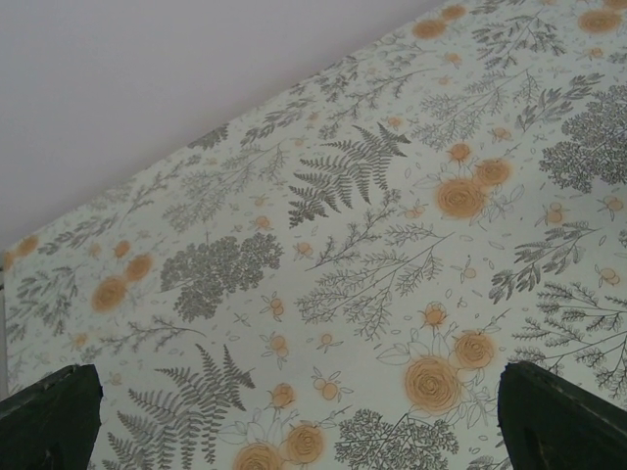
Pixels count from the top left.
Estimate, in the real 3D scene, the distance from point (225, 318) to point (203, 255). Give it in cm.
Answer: 7.9 centimetres
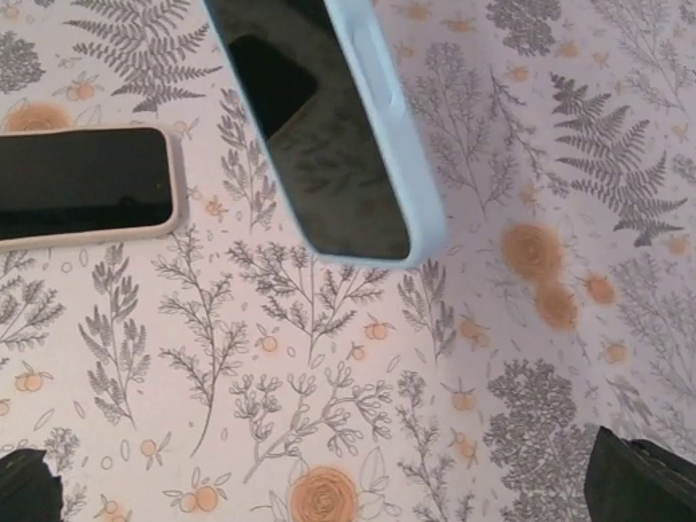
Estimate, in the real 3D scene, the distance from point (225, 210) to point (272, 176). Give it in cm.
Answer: 4.1 centimetres
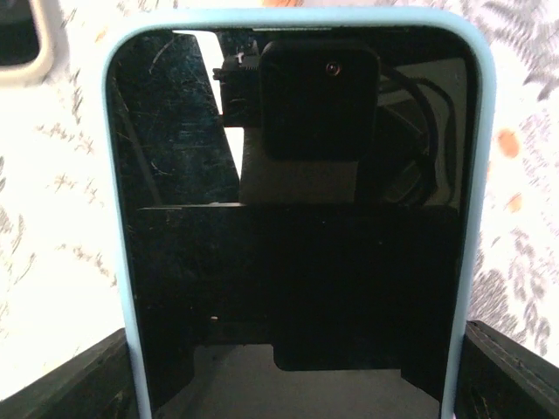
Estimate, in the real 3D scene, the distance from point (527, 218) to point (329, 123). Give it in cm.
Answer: 27.8 centimetres
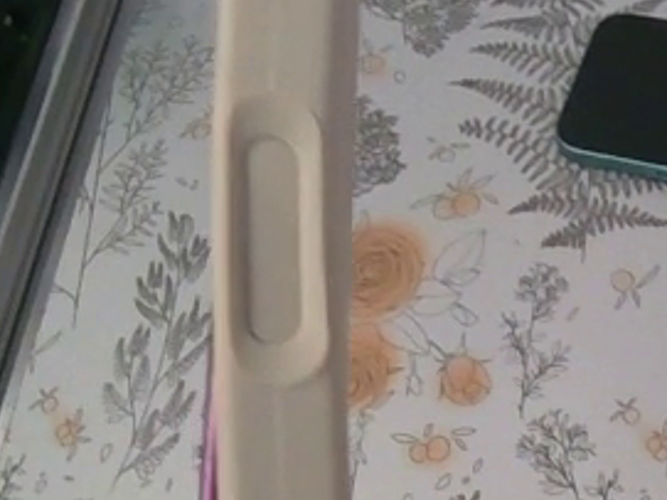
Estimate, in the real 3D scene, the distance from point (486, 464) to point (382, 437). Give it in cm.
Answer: 3.7 centimetres
